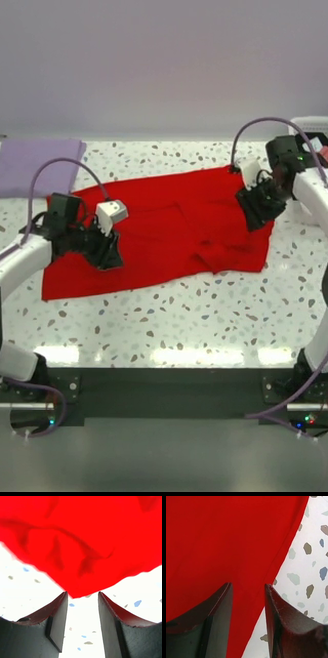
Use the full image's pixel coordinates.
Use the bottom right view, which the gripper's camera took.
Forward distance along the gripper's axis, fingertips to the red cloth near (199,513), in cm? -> Roughly 8.8 centimeters ahead of the tips.
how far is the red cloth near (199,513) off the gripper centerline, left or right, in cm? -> 5.5 centimeters to the left.
